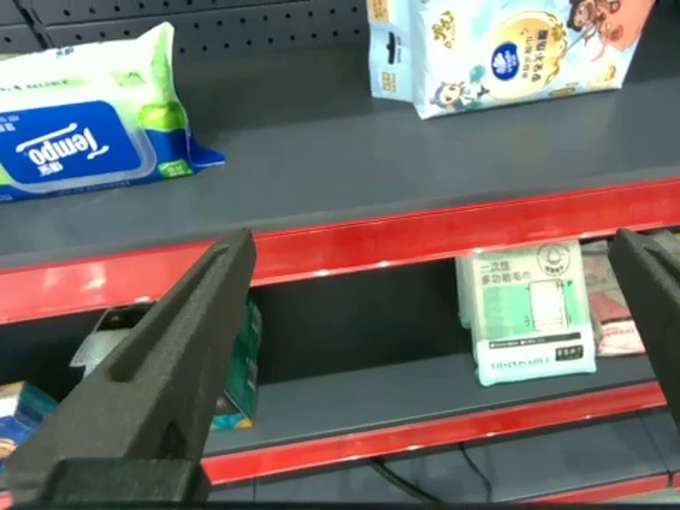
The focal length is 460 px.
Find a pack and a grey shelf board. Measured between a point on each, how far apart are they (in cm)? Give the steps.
Pack: pixel (478, 54), depth ~ 37.5 cm
Grey shelf board: pixel (336, 155), depth ~ 38.9 cm
Gap across the image ~ 14.2 cm
Depth gap = 38.9 - 37.5 = 1.4 cm
Total distance = sqrt(gap across the image**2 + depth gap**2) = sqrt(14.2**2 + 1.4**2) = 14.3 cm
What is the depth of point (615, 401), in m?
0.687
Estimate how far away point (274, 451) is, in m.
0.669
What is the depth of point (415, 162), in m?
0.375
